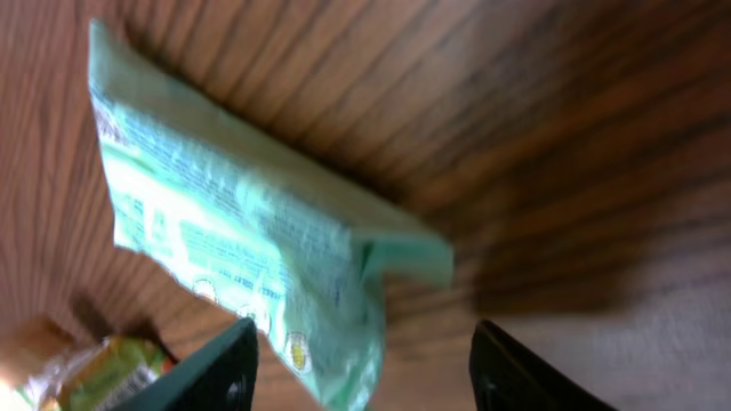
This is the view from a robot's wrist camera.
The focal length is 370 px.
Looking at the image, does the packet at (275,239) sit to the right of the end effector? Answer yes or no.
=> No.
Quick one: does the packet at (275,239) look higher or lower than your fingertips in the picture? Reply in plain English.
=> The packet at (275,239) is higher in the picture.
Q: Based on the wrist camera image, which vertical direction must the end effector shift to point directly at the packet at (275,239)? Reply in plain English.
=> Head up to aim at the packet at (275,239).
